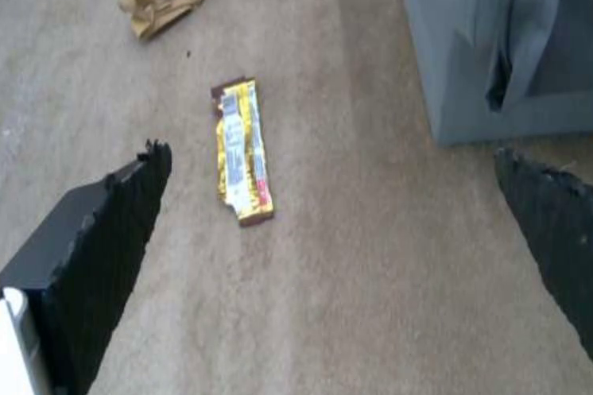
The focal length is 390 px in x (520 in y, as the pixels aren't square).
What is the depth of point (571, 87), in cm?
38.8
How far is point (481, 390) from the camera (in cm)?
41.7
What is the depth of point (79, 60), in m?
0.789
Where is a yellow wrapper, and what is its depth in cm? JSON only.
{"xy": [243, 173], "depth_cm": 58.6}
